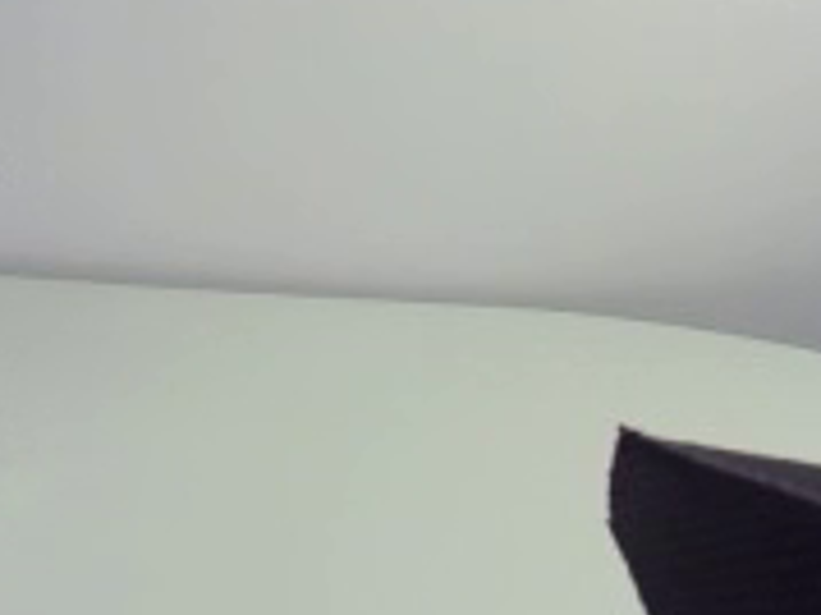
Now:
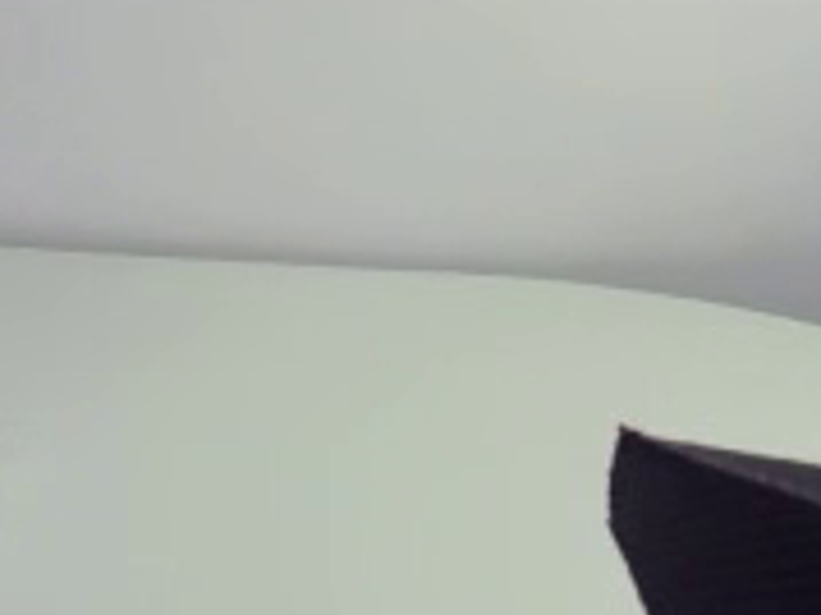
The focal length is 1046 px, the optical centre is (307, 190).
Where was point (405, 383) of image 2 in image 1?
[406, 403]
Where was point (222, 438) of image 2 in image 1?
[221, 453]
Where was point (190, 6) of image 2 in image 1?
[190, 35]
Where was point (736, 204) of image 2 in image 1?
[734, 233]
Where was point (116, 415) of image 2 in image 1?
[114, 431]
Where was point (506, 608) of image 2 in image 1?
[513, 613]
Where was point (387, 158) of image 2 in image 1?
[386, 188]
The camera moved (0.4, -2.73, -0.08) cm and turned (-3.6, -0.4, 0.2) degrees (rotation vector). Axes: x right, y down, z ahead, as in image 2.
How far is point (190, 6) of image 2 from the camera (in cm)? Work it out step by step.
Match in image 1: (190, 35)
Lens distortion: small
Without the rotation = (190, 35) rotated by (3.6, 0.4, -0.2) degrees = (195, -32)
Disparity in y = -32 - 6 = -38 px
Pixels from centre = -32 - 190 = -222 px
Depth = (focal length * move down - pixels from centre * move ahead) / disparity = (1046 * (-2.73) - (-222) * (-0.08)) / (-38) = (-2855.58 - 17.76) / (-38) = -2873.34 / (-38) = 75.6 cm
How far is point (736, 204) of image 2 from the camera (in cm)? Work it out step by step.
Match in image 1: (734, 233)
Lens distortion: too large to triangulate
Estimated depth ~ 80.7 cm
